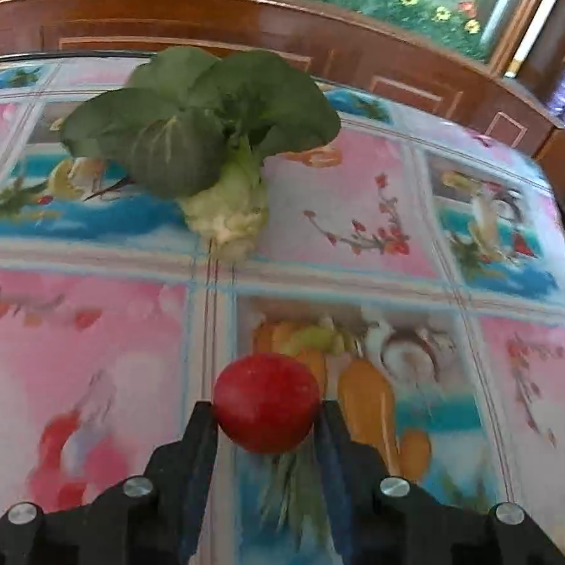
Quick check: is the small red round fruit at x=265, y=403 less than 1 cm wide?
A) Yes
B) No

B)

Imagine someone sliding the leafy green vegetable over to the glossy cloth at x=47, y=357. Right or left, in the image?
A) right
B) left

B)

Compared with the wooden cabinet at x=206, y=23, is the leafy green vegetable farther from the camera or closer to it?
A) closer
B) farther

A)

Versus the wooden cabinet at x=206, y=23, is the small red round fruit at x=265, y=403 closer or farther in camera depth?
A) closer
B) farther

A)

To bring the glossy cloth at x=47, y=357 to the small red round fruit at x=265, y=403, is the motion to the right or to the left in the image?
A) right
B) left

A)

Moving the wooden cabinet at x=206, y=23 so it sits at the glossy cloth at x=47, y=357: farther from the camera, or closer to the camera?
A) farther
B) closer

B)

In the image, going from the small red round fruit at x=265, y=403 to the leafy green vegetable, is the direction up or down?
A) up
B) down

A)

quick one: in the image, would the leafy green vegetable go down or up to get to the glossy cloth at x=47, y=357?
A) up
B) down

B)

